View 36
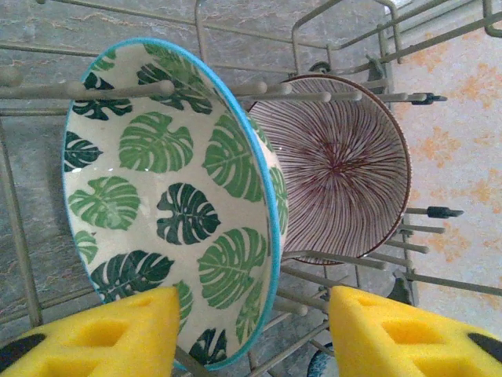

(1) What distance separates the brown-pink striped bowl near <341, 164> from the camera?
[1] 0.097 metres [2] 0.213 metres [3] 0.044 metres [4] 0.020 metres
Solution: 2
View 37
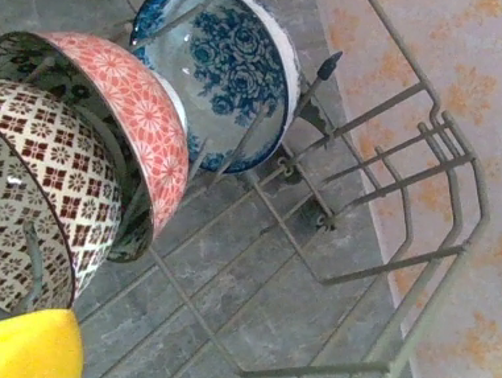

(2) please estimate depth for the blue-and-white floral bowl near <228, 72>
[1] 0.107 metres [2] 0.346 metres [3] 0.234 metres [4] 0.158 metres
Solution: 2
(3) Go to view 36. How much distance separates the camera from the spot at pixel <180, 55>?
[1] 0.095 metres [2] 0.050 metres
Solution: 1
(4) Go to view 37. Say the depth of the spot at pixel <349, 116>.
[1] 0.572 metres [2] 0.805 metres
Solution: 1
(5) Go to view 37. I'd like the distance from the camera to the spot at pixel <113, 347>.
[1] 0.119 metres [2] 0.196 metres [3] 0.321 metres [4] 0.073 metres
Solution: 3
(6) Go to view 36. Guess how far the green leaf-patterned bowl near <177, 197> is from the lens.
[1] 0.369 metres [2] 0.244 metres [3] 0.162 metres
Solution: 3
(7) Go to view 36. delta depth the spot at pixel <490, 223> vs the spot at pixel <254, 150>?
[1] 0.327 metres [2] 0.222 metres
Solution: 1
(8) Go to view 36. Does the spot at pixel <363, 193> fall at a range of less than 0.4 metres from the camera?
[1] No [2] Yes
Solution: 2
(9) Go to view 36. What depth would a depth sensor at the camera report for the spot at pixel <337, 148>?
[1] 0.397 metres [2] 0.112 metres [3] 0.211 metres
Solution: 3
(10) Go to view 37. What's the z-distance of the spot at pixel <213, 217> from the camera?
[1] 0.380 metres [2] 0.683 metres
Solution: 1
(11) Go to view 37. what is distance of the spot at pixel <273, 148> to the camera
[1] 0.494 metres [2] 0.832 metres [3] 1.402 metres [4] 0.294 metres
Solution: 4
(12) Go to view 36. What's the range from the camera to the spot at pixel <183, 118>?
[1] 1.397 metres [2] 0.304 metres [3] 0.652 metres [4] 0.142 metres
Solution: 4
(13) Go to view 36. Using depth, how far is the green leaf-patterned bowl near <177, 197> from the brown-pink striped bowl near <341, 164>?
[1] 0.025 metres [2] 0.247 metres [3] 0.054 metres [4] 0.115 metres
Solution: 4
